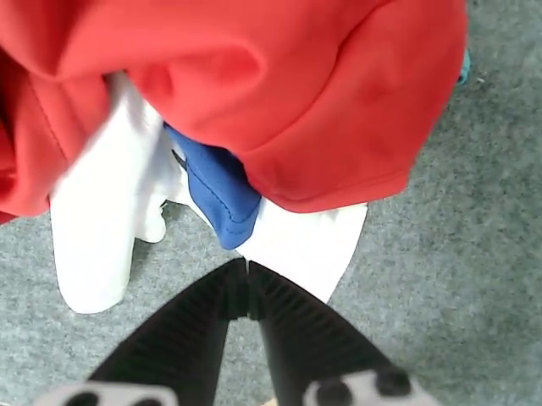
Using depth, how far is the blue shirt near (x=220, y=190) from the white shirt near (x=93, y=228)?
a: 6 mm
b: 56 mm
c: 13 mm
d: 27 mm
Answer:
b
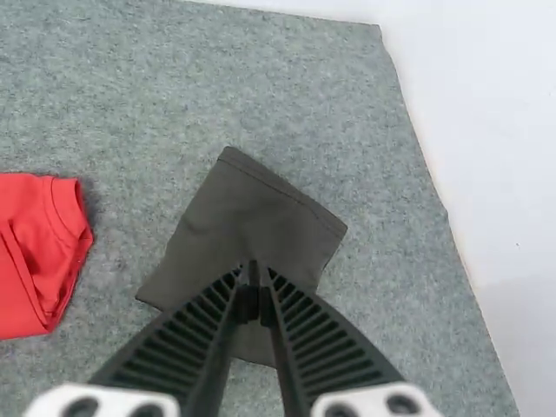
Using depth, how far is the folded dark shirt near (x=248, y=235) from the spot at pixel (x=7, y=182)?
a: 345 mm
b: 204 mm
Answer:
b
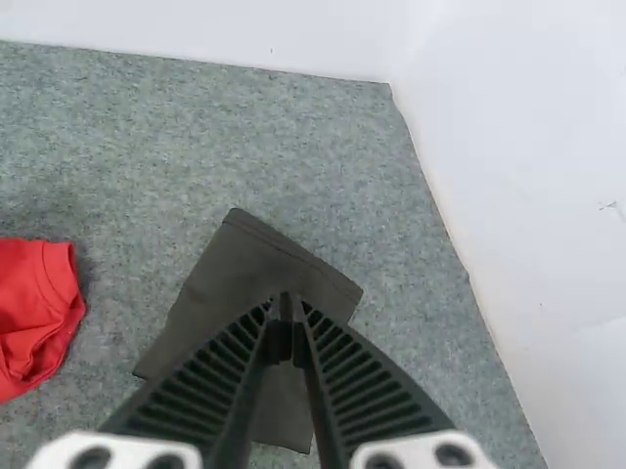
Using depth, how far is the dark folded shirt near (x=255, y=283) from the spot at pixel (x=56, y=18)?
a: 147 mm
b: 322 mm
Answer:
b
